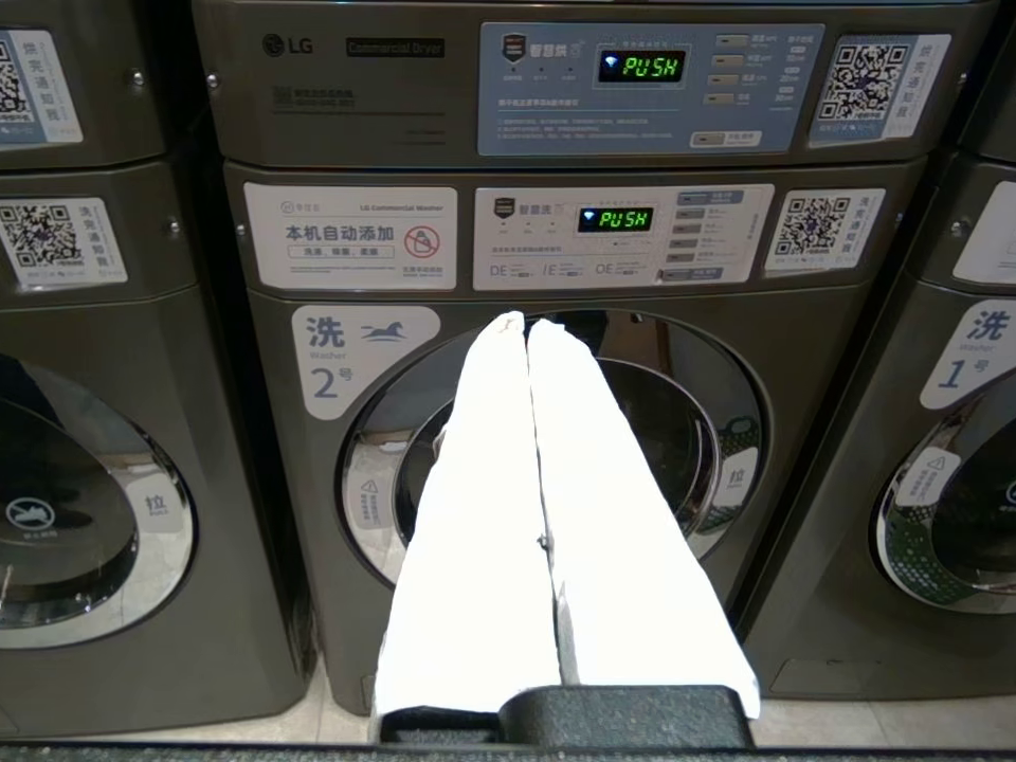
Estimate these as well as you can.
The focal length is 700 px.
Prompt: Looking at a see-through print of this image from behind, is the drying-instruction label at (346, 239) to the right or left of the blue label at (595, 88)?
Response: right

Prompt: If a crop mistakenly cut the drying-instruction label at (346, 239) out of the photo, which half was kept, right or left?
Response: right

